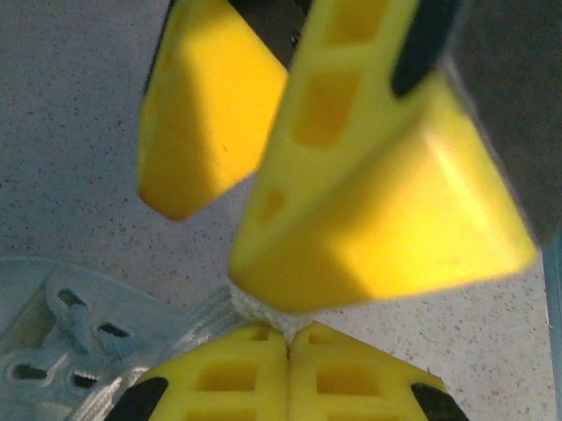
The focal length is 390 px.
Tell me whether the spot at pixel (x=60, y=287) is closer to the camera than the spot at pixel (x=182, y=41). (yes/no)
Answer: No.
Tell me whether the spot at pixel (x=283, y=388) is closer to the camera than the spot at pixel (x=117, y=8). (yes/no)
Answer: Yes.
Tell me whether the spot at pixel (x=555, y=279) is closer to the camera than the spot at pixel (x=183, y=381). (yes/no)
Answer: No.
How far away from the viewer does the spot at pixel (x=185, y=202) sit? Give it in cm.
Answer: It's roughly 10.8 centimetres from the lens.
Please estimate how far the spot at pixel (x=60, y=287) lies from the spot at pixel (x=283, y=388). Give it in cm.
Answer: Estimated: 18.0 centimetres.
